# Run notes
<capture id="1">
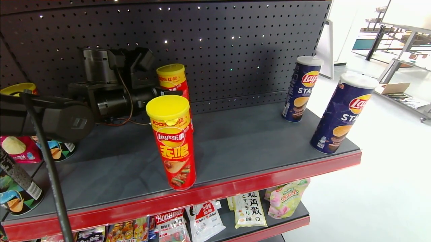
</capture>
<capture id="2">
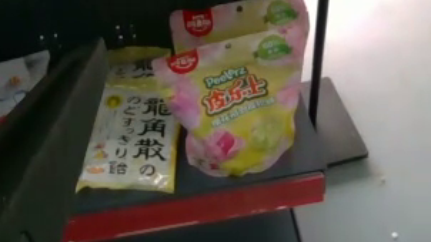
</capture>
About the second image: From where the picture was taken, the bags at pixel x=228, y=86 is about 555 mm away.
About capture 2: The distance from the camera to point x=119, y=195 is 642 mm.
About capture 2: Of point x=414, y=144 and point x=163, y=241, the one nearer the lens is point x=163, y=241.
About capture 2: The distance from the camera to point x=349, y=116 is 1266 mm.
